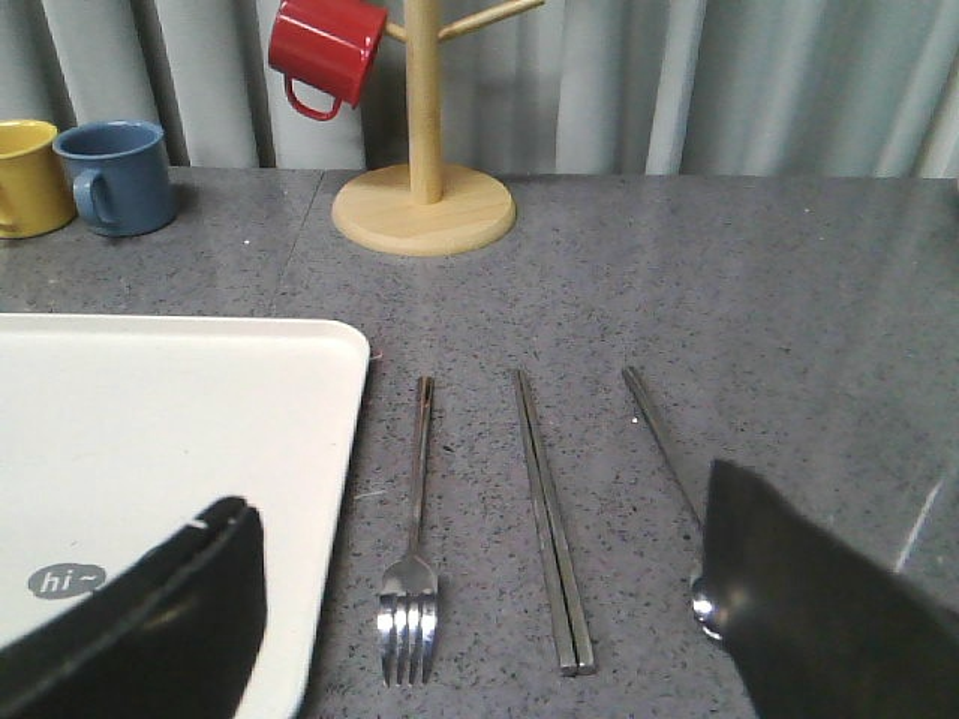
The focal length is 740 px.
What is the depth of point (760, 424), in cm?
40.9
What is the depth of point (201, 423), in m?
0.398
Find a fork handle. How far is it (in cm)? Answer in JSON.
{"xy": [424, 388], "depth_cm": 42.4}
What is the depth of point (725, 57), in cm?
64.5
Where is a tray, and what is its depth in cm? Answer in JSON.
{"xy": [138, 420], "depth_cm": 39.9}
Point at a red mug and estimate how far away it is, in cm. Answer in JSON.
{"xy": [324, 41], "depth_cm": 51.2}
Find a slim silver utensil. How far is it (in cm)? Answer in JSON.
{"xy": [408, 620], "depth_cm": 30.2}
